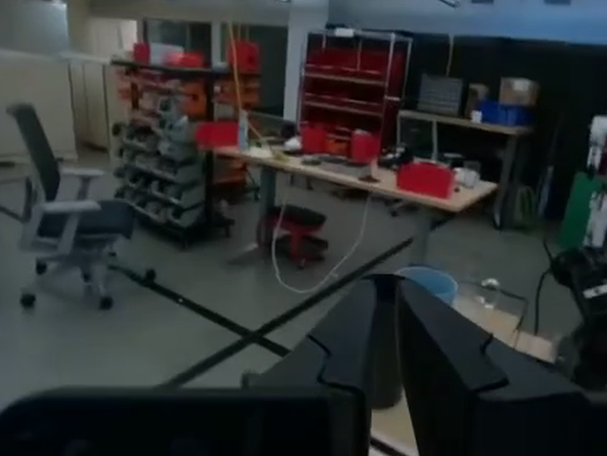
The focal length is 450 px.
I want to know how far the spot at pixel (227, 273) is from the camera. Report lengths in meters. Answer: 3.088 meters
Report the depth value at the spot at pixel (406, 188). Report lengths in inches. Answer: 96.4 inches
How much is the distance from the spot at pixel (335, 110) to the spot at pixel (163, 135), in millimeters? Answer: 2386 millimeters
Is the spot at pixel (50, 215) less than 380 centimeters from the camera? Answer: yes
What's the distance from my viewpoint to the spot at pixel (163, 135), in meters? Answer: 3.409 meters
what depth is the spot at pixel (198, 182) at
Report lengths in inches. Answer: 138.2 inches
